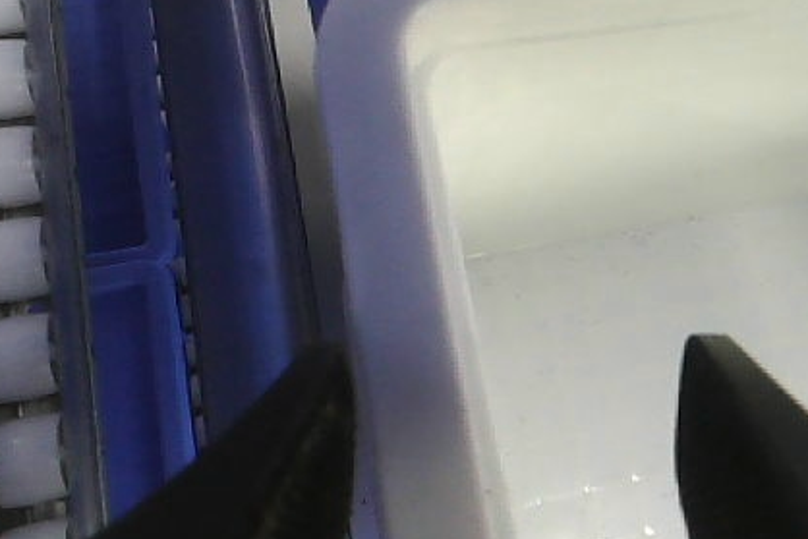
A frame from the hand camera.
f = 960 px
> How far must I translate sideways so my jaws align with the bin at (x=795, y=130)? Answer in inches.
3.1 inches to the right.
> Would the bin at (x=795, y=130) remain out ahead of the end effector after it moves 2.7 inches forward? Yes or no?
Yes.
